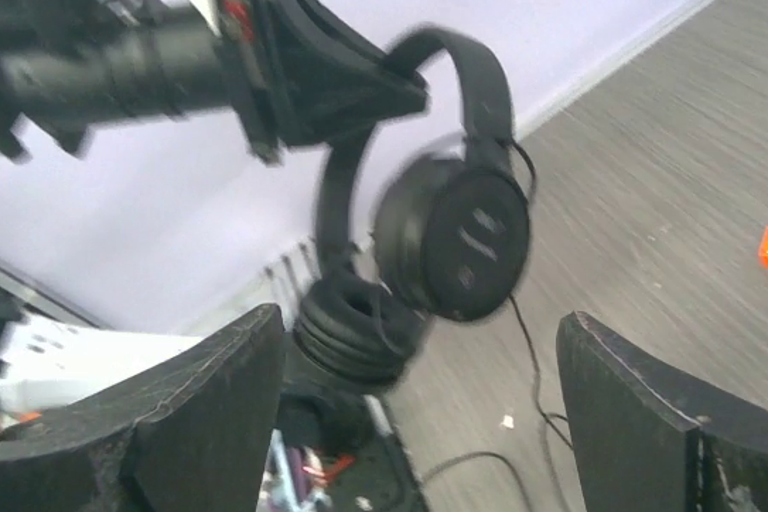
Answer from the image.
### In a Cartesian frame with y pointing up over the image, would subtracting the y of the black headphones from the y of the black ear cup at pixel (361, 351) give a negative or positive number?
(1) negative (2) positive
(1) negative

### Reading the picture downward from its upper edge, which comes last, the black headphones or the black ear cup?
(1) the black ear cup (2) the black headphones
(1) the black ear cup

